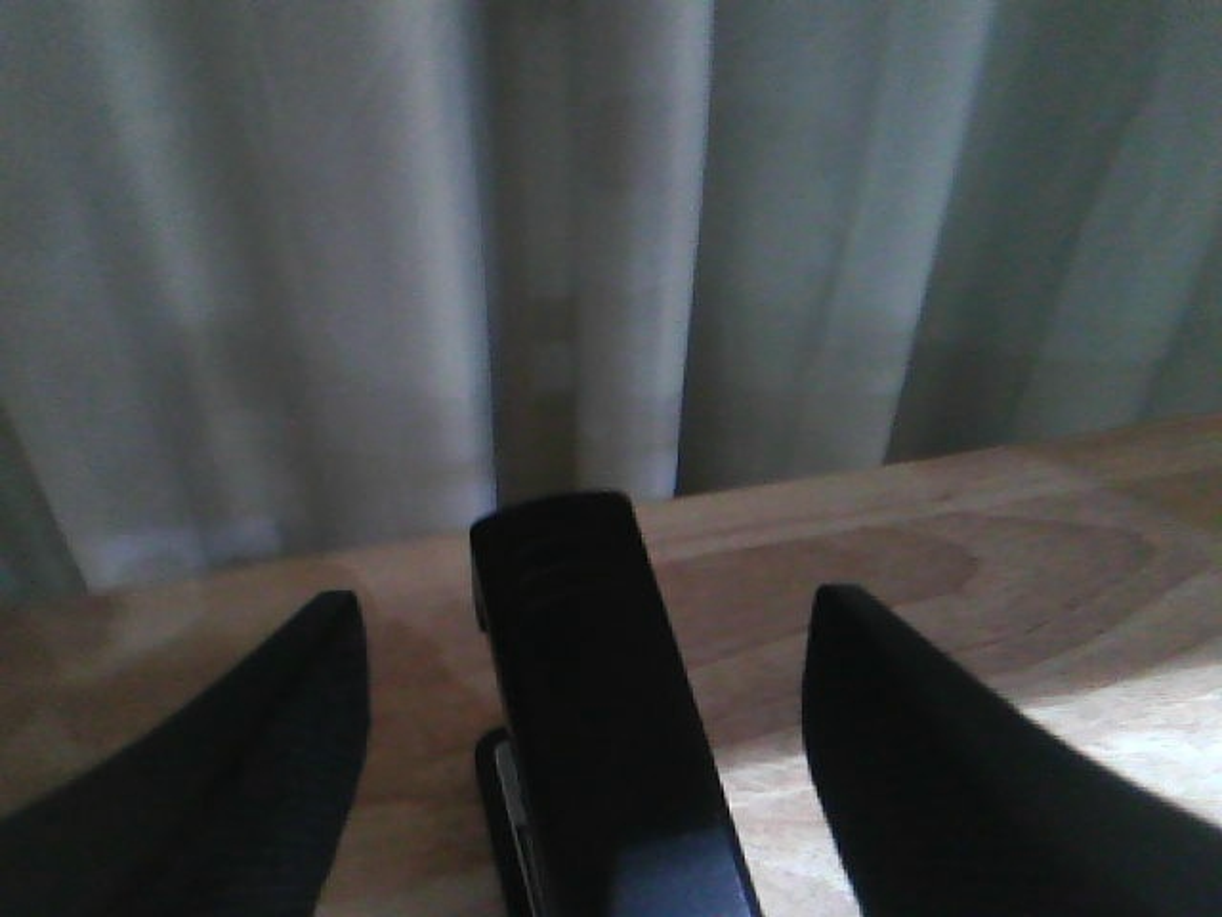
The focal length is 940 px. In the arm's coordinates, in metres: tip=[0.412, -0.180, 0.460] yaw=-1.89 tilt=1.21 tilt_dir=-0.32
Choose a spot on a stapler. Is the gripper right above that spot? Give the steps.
Stapler: pixel (596, 726)
Where the gripper would land: (580, 868)
Error right in the image ~ 0.003 m
Error up in the image ~ 0.023 m
Image right, in the arm's axes = (cos(yaw), sin(yaw)) = (cos(-1.89), sin(-1.89)) = (-0.314, -0.949)
Image up, in the arm's axes = (-sin(yaw), cos(yaw)) = (0.949, -0.314)
Move = error right * image right + error up * image up = 0.003 * (-0.314, -0.949) + 0.023 * (0.949, -0.314) = (0.021, -0.010) m
Target = tip + move = (0.412, -0.180) + (0.021, -0.010) = (0.433, -0.190) m
Distance to move = sqrt(0.021**2 + (-0.010)**2) = 0.023 m
Lined up (within 0.02 m)? 0.023 >= 0.02, so no
